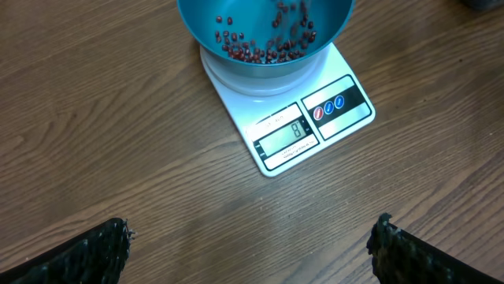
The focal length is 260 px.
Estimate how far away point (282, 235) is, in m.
0.286
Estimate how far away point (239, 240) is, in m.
0.286
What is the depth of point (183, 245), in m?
0.286
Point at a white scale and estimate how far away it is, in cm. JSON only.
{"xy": [298, 110], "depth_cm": 29.5}
